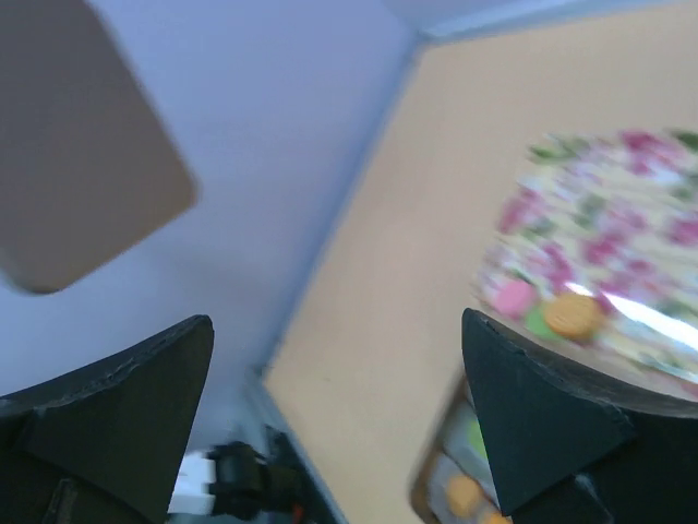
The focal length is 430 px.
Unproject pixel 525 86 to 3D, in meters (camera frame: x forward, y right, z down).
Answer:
(0.557, 0.227, -0.232)

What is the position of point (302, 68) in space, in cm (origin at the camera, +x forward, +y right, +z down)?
(74.8, -8.4, -34.3)

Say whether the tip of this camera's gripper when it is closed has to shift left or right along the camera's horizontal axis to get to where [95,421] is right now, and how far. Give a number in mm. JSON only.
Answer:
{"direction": "left", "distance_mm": 43}

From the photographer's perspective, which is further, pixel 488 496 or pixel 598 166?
pixel 598 166

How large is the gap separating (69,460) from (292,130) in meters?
0.755

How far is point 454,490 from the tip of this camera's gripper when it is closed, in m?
0.362

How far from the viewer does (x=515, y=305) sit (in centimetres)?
44.0

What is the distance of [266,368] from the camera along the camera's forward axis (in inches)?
33.14

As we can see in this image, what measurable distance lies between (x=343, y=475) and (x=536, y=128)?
1.671 ft

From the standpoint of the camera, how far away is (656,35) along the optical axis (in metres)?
0.440

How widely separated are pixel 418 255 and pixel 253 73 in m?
0.414

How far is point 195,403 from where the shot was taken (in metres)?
0.131

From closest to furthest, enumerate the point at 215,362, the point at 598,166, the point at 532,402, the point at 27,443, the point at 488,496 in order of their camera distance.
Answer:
the point at 27,443
the point at 532,402
the point at 488,496
the point at 598,166
the point at 215,362

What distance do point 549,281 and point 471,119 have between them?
290mm

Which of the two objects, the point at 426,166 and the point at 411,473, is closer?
the point at 411,473

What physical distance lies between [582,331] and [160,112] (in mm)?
652

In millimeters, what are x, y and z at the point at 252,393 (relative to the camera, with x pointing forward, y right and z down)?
(824, -188, 246)

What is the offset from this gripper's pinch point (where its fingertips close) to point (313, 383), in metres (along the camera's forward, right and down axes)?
(0.546, -0.055, 0.172)

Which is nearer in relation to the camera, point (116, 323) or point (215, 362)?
point (116, 323)

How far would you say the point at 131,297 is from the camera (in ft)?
2.416

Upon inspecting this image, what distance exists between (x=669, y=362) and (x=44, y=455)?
0.406 m

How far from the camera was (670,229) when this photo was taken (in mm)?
365

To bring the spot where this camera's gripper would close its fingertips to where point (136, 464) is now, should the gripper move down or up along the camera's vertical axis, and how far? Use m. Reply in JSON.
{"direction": "down", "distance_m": 0.026}

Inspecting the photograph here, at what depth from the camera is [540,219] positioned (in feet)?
1.538

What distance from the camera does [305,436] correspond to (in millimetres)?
666

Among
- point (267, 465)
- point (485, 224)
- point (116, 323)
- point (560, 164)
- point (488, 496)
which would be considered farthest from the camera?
point (116, 323)

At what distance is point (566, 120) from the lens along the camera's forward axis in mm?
490
